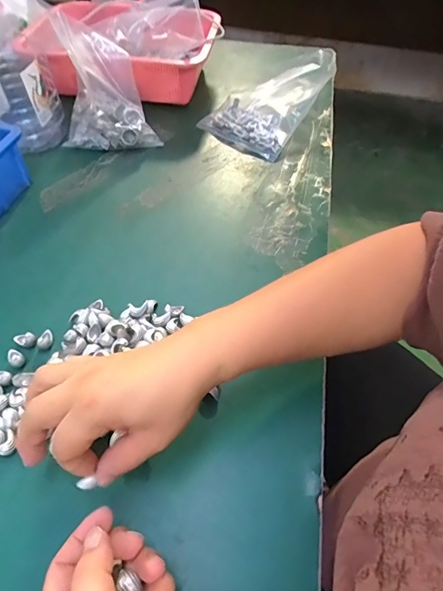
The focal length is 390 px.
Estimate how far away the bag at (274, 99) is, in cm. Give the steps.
Edges: (321, 48), (247, 154)
True size ≈ 19.5 cm
Apparent size = sqrt((321 - 247)^2 + (154 - 48)^2) = 129 px
Distance from the camera = focal length * true size / apparent size = 390 * 19.5 / 129 = 59.0 cm
